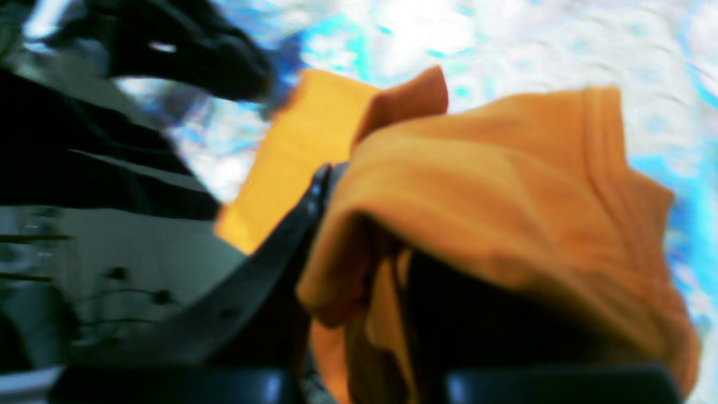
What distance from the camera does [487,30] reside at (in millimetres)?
211

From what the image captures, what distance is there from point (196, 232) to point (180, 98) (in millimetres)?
1076

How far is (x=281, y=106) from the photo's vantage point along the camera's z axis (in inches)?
10.64

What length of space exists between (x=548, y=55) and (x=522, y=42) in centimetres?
1.9

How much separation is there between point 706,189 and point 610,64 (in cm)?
8.2

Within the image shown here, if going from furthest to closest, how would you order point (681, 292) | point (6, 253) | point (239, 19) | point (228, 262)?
point (6, 253), point (228, 262), point (239, 19), point (681, 292)

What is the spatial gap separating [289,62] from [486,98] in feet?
0.567

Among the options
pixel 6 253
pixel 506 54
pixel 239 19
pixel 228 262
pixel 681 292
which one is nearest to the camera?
pixel 681 292

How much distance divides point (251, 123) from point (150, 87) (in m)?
0.172

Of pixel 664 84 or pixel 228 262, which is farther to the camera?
pixel 228 262

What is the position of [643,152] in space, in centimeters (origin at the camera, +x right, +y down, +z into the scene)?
(15.2, -2.6, 16.5)

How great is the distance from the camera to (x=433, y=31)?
0.228 meters

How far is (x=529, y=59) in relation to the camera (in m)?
0.197

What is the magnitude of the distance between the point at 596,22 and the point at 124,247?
182.0 cm

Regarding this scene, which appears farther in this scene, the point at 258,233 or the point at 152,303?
the point at 152,303

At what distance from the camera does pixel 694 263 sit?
5.91 inches

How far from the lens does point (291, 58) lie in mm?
280

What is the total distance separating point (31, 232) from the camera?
1.860m

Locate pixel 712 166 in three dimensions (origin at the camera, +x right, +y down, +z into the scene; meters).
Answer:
(0.175, -0.018, 0.152)

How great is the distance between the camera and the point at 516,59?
20.0 centimetres

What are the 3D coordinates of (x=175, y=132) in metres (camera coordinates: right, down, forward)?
(-0.195, -0.074, 0.333)

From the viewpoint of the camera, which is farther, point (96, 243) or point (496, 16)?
point (96, 243)

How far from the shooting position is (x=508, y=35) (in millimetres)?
205
